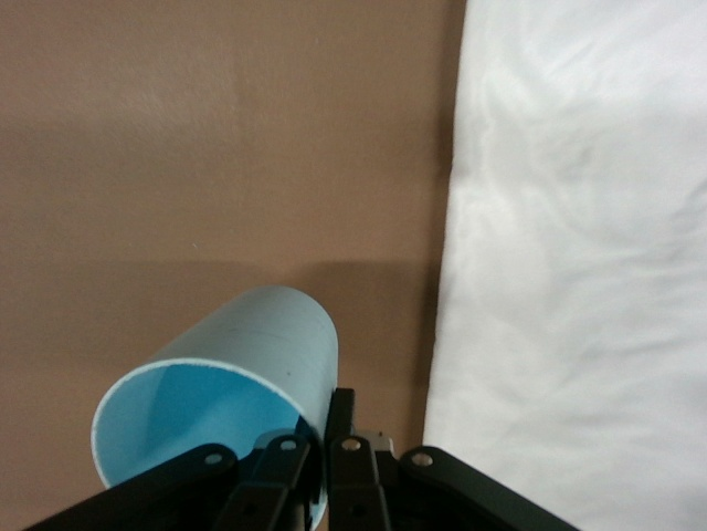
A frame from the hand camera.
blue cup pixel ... (238,366)
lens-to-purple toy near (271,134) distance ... not in view
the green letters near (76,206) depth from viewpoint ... not in frame
